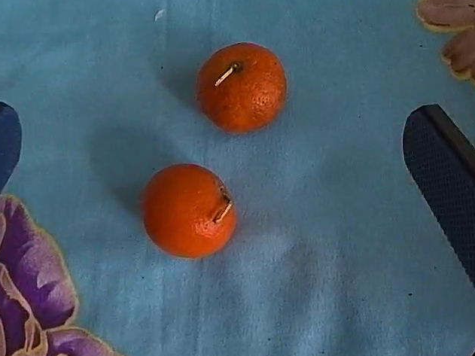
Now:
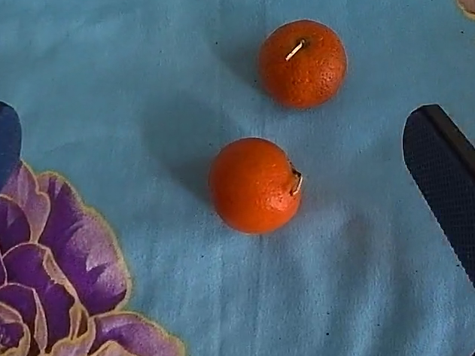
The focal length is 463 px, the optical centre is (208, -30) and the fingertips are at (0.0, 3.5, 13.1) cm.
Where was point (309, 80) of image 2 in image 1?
[241, 106]
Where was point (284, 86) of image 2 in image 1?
[217, 111]
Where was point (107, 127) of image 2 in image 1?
[58, 152]
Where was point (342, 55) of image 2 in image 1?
[281, 77]
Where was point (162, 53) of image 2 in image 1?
[109, 78]
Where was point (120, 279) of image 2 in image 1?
[68, 297]
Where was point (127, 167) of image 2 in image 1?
[76, 190]
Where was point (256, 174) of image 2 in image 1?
[182, 201]
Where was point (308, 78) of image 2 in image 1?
[239, 103]
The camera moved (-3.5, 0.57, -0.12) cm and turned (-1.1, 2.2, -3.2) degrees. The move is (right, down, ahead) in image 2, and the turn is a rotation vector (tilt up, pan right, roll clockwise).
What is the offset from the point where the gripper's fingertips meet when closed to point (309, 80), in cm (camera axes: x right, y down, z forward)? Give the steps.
In image 1: (241, 106)
Lens distortion: small
With the camera's turn undone = (241, 106) rotated by (1.1, -2.2, 3.2) degrees = (216, 97)
Parallax in x = 216 − 309 = -93 px
Pixels from centre = 216 − 208 = 8 px
Depth = (focal length × move right − pixels from centre × move ahead) ÷ parallax = (463 × (-3.5) − 8 × (-0.12)) ÷ (-93) = (-1620.5 − (-0.96)) ÷ (-93) = -1619.54 ÷ (-93) = 17.4 cm
Right of the camera ≈ 3.9 cm
Down from the camera ≈ 4.3 cm
From the fingertips = (right, down, depth) − fingertips = (3.9, 4.3, 17.4) − (0.0, 3.5, 13.1) = (3.9, 0.8, 4.3) cm
If I closed now, would that point be between the fingertips? no
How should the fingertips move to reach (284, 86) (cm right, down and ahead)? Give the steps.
In image 1: (217, 111)
Lens distortion: small
With the camera's turn undone = (217, 111) rotated by (1.1, -2.2, 3.2) degrees = (192, 101)
Parallax in x = 192 − 284 = -92 px
Pixels from centre = 192 − 208 = -16 px
Depth = (focal length × move right − pixels from centre × move ahead) ÷ parallax = (463 × (-3.5) − (-16) × (-0.12)) ÷ (-92) = (-1620.5 − 1.92) ÷ (-92) = -1622.42 ÷ (-92) = 17.6 cm
Right of the camera ≈ 3.0 cm
Down from the camera ≈ 4.6 cm
From the fingertips = (right, down, depth) − fingertips = (3.0, 4.6, 17.6) − (0.0, 3.5, 13.1) = (3.0, 1.1, 4.5) cm
If I closed now, would that point be between the fingertips? no
